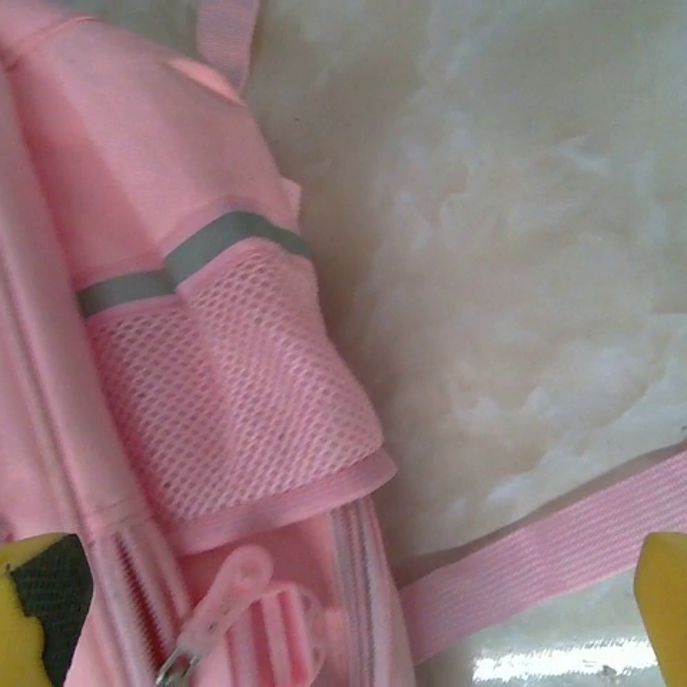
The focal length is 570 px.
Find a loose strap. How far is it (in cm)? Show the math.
Pixel: (574, 537)
Opposite edges: (564, 510), (594, 581)
Size in the image = √((594 − 564)² + (581 − 510)²) = 77 px
Actual size ≈ 2.6 cm
Distance from the camera = focal length × actual size / size in the image = 570 × 2.6 / 77 = 19.2 cm
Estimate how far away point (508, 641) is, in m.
0.207
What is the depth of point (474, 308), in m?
0.206
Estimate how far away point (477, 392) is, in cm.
20.7
